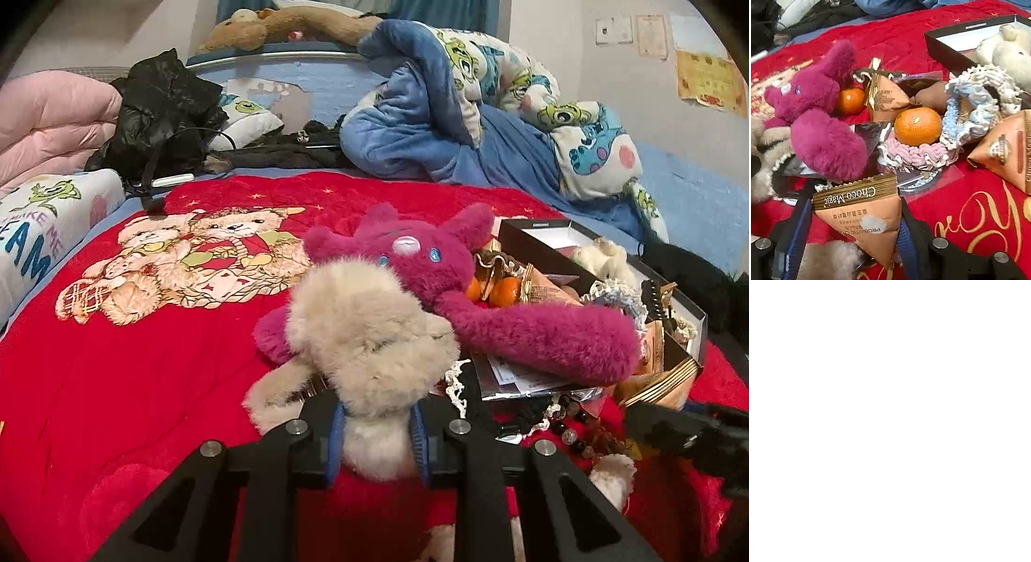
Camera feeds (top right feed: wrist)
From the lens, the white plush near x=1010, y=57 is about 170 millimetres away.
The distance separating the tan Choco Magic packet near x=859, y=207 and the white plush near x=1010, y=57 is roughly 184 millimetres.
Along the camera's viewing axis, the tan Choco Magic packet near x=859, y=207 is 98 millimetres out.
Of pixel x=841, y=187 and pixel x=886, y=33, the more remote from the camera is pixel x=886, y=33.
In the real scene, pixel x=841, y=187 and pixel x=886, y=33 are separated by 473 millimetres, point to point.
